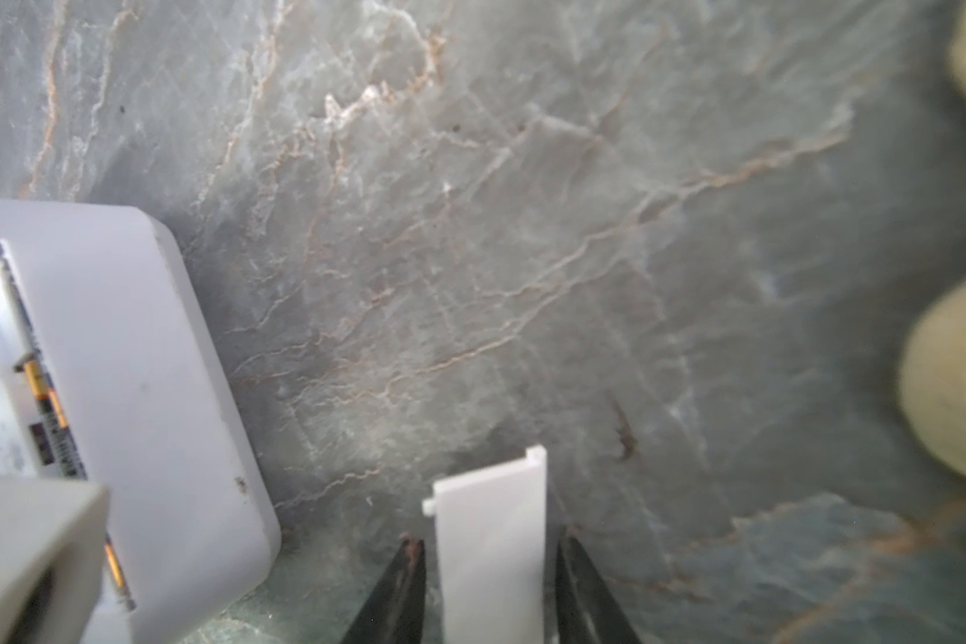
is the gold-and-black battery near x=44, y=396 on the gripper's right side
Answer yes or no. no
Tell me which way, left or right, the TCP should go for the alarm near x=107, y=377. I'd say left.
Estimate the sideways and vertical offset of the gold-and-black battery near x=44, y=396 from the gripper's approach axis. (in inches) It's 4.7 in to the left and 1.1 in up in the gripper's frame.
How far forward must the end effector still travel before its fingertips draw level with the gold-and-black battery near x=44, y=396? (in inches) About 0.9 in.
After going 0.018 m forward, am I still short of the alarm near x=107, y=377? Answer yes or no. yes
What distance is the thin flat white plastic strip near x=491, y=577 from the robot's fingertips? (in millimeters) 4 mm away.
